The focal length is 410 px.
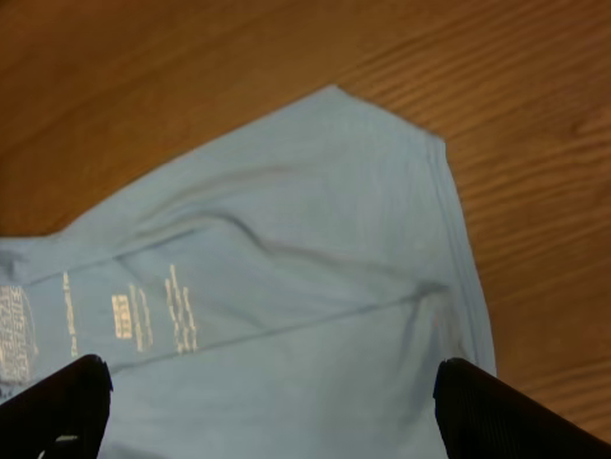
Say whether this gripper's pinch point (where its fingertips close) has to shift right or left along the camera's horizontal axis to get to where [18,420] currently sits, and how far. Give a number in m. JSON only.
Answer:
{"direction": "left", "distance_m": 0.036}

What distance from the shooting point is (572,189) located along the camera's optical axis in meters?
0.326

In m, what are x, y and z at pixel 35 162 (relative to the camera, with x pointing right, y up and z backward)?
(-0.287, 0.071, -0.412)

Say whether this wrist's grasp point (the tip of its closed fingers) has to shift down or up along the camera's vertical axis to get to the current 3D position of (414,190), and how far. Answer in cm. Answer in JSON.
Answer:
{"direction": "up", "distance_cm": 6.6}

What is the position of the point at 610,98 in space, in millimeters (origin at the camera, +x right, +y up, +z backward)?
(226, 97, -325)

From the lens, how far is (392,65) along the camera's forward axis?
0.354 metres

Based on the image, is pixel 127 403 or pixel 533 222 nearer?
pixel 533 222

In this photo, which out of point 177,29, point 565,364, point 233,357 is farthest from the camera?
point 177,29

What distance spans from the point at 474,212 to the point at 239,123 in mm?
214

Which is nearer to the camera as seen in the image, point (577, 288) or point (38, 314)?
point (577, 288)

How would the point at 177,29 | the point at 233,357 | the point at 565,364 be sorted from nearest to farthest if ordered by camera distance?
the point at 565,364, the point at 233,357, the point at 177,29

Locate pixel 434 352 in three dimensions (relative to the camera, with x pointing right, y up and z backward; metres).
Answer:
(0.102, -0.097, -0.337)

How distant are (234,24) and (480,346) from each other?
350 mm

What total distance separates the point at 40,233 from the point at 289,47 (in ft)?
1.028

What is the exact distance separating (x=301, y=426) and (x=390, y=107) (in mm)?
279

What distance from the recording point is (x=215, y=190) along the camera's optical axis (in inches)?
14.79

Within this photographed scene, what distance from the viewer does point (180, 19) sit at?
39.1 centimetres

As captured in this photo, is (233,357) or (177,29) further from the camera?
(177,29)

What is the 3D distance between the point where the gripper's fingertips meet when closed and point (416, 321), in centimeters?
26.7

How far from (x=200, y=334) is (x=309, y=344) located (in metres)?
0.101

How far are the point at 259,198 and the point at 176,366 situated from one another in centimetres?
17.3

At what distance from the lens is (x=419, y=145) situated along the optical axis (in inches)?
13.61

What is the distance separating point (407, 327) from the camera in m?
0.341

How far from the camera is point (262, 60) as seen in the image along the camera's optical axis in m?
0.374

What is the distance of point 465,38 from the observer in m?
0.345

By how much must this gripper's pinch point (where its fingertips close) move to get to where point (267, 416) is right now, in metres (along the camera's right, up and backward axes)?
(-0.025, -0.127, -0.262)

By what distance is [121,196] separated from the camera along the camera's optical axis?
0.392 m
